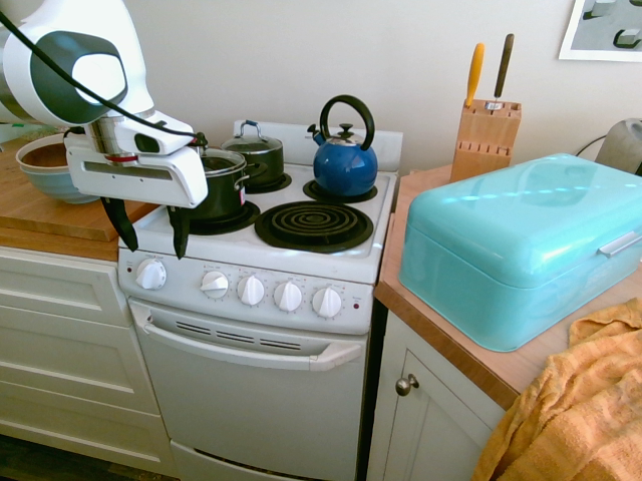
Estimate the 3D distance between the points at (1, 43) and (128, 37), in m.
0.129
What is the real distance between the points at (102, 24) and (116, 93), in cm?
7.5
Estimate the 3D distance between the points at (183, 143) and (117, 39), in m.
0.129
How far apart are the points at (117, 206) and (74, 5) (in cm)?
26.5
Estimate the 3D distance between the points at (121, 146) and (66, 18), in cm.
14.2
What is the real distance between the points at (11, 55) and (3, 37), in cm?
2.2
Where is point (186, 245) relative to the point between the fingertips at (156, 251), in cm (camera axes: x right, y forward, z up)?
5.0, -1.2, 1.0
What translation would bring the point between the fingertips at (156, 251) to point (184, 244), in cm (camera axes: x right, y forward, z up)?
4.9, -2.0, 1.1
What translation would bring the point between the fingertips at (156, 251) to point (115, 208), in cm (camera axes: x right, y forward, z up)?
-4.5, -3.6, 6.3
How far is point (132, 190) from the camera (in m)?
0.544
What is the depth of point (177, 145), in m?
0.492
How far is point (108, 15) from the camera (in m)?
0.427
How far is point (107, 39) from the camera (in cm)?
41.4
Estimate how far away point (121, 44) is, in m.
0.445
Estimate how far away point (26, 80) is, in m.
0.360
